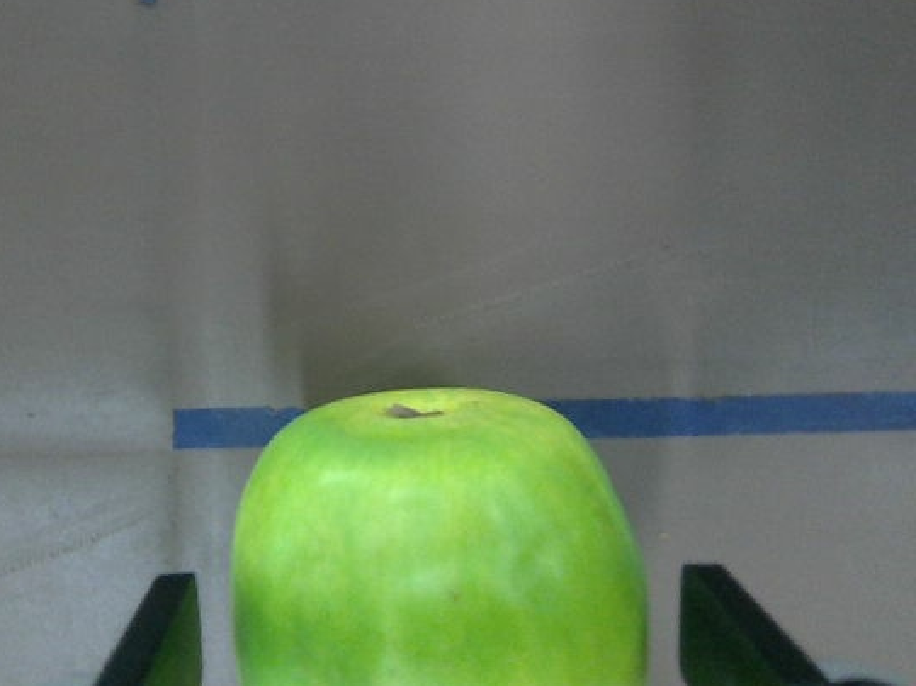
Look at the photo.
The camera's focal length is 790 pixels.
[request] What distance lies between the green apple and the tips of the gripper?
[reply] around 2.8 centimetres
